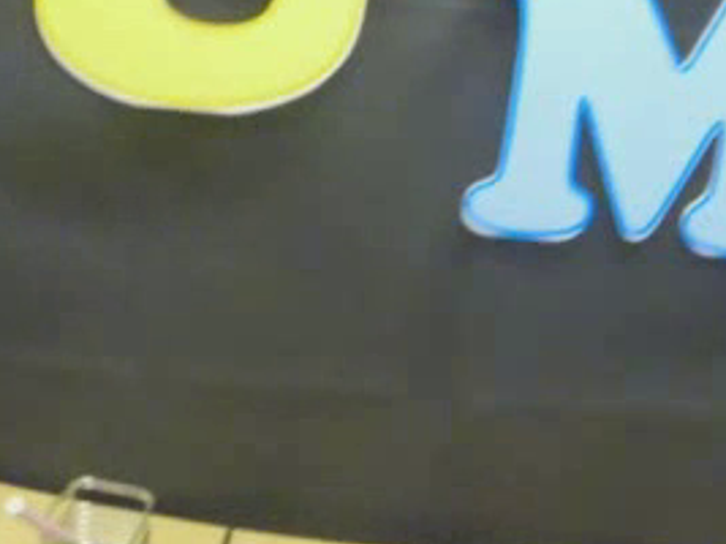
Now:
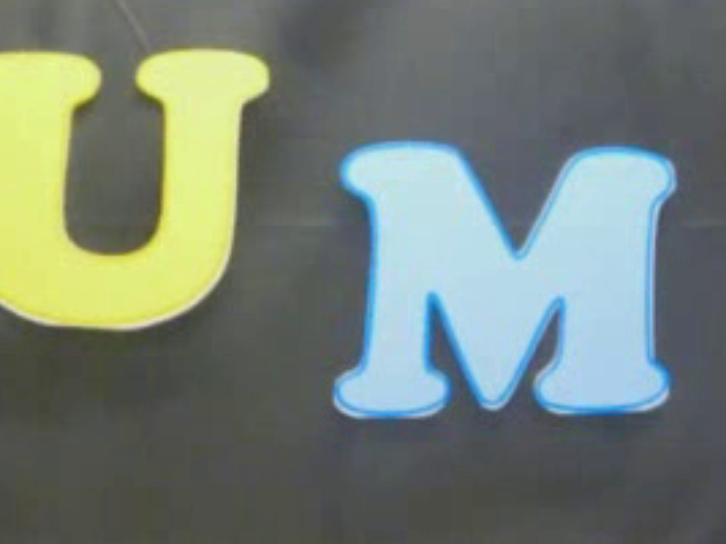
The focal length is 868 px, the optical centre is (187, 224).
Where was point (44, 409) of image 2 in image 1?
[127, 212]
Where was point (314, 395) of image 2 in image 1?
[440, 206]
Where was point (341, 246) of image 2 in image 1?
[485, 34]
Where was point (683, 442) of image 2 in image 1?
out of view
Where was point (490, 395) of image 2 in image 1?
[634, 225]
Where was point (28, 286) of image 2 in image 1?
[115, 59]
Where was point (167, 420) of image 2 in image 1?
[271, 230]
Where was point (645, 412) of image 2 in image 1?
out of view
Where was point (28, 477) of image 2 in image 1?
[104, 291]
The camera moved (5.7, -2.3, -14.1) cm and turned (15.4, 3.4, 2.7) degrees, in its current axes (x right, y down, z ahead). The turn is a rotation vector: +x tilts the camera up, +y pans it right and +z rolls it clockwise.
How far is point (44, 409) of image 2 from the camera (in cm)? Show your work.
Same point in image 1: (127, 212)
Lens distortion: too large to triangulate
Depth by eye: about 93.5 cm
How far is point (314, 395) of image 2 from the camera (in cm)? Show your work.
Same point in image 1: (440, 206)
Lens distortion: too large to triangulate
Depth by eye: about 90.7 cm
